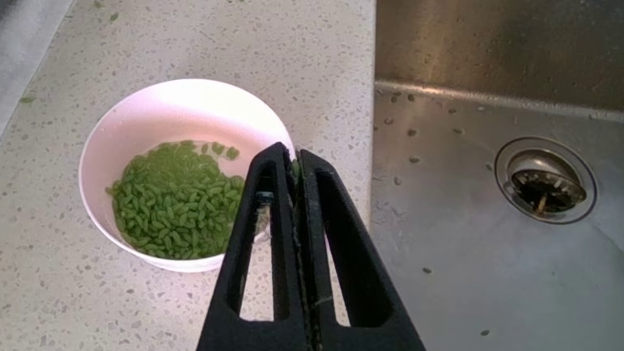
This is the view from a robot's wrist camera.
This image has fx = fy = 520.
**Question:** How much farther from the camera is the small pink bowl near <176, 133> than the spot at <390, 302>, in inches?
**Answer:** 8.9 inches

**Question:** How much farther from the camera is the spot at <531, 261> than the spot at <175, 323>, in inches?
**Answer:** 10.3 inches

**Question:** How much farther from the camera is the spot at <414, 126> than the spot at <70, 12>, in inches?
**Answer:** 9.1 inches

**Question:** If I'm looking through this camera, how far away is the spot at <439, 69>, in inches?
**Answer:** 23.9 inches

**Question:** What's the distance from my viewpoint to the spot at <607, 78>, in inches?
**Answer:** 23.9 inches

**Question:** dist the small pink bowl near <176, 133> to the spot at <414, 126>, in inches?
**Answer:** 13.8 inches

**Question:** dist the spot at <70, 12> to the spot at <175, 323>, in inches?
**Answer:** 9.8 inches

